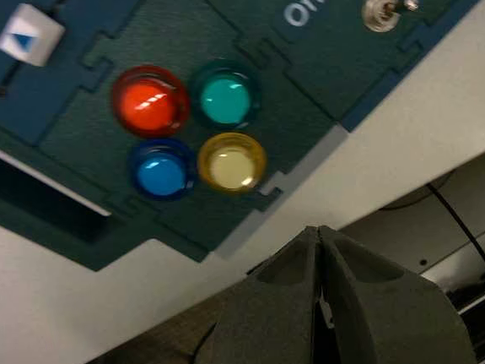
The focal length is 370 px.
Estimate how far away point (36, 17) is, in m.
0.135
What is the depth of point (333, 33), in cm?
16.5
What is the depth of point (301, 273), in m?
0.096
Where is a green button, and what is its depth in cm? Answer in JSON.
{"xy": [224, 94], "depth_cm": 16.0}
